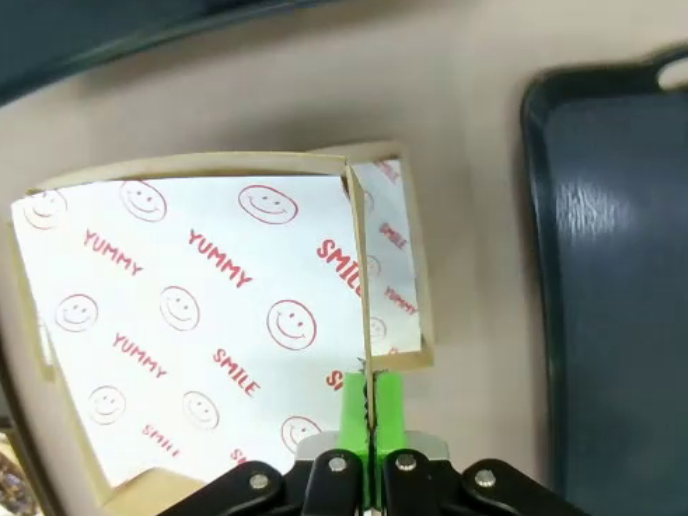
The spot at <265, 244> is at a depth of 5.5 in.
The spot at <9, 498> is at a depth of 16.9 in.
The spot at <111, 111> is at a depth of 13.9 in.
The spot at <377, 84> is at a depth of 12.3 in.
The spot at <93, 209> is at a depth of 5.6 in.
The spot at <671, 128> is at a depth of 11.0 in.
